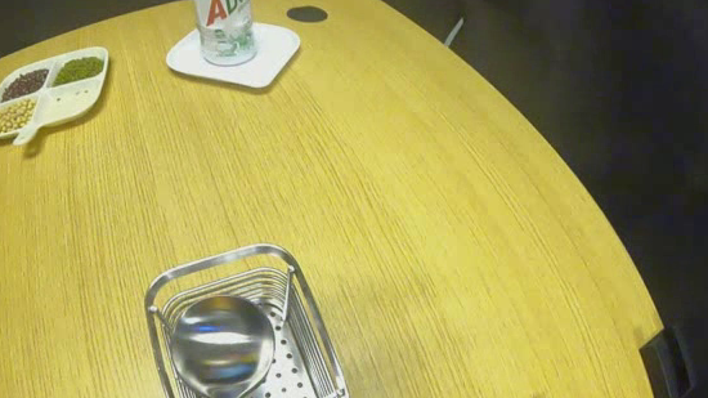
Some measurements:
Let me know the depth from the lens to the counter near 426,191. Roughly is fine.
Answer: Estimated at 37 centimeters.
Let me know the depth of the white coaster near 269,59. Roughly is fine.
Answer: Estimated at 45 centimeters.
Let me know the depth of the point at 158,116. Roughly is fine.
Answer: Estimated at 39 centimeters.
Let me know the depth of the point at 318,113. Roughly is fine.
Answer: Estimated at 41 centimeters.
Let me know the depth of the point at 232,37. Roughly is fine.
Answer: Estimated at 41 centimeters.
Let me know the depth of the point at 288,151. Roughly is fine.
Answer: Estimated at 37 centimeters.
